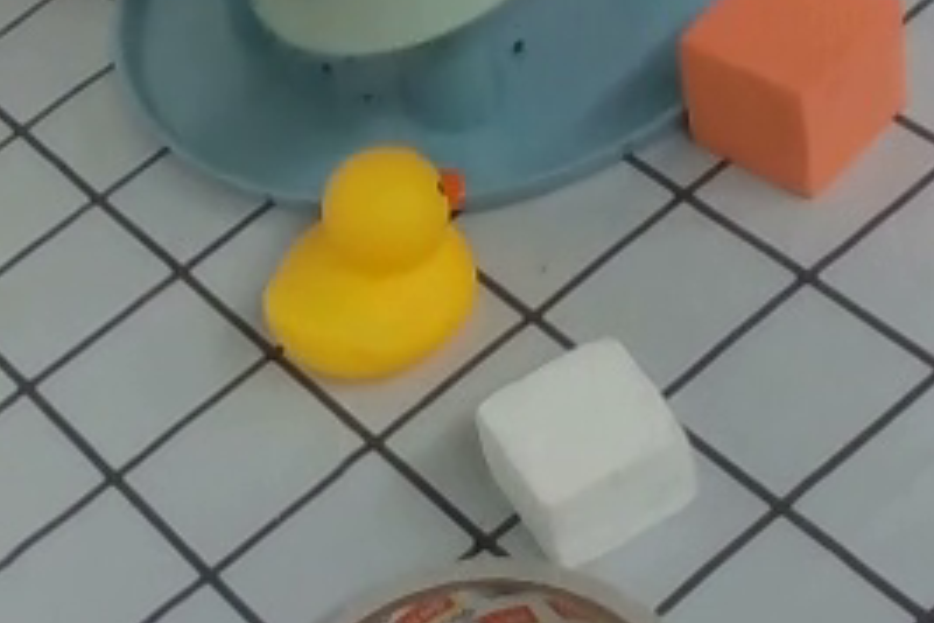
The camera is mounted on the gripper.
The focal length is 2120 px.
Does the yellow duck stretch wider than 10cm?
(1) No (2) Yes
(1)
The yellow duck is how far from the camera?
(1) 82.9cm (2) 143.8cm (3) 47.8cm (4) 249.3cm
(3)
